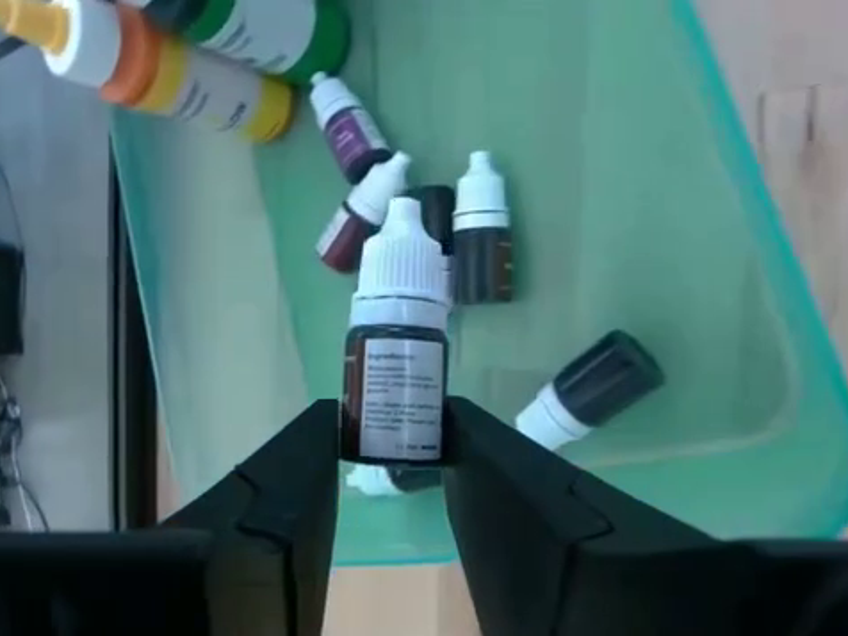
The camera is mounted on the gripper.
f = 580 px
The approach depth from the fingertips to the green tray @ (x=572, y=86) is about 0.095 m.
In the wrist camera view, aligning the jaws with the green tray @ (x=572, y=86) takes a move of 0.061 m to the right and 0.065 m up.
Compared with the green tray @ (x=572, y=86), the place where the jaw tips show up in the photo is lower.
